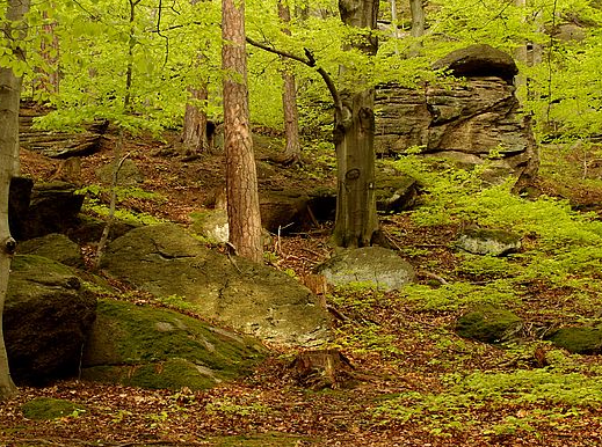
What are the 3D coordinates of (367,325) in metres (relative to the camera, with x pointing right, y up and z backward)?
(0.97, -1.49, -10.33)

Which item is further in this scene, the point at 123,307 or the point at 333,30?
the point at 333,30

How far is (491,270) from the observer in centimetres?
1370

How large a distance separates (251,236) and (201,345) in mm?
3879

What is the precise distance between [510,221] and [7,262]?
11.9 m

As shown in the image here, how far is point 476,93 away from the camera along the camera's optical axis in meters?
20.9

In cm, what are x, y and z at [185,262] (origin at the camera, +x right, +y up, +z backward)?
(-169, -56, -1016)

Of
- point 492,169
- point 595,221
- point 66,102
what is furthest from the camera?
point 492,169

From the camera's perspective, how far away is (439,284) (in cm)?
1278

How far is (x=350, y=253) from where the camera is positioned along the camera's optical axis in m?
12.9

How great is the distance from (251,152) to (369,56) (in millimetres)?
2763

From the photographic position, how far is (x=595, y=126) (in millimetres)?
18939

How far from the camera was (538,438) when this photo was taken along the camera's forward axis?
18.0 ft

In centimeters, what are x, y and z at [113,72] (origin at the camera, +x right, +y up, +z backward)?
(-287, 231, -1040)

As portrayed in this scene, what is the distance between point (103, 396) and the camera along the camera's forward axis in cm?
673

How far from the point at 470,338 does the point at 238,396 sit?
437 centimetres

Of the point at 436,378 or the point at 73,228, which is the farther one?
the point at 73,228

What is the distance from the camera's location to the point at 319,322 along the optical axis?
9624mm

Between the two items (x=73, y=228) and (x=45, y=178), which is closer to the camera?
(x=73, y=228)

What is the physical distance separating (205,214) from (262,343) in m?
5.00

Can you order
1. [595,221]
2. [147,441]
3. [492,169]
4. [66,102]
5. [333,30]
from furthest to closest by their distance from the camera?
[492,169] → [595,221] → [333,30] → [66,102] → [147,441]

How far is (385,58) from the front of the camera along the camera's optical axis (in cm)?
1266

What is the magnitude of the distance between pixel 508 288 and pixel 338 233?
3.31m
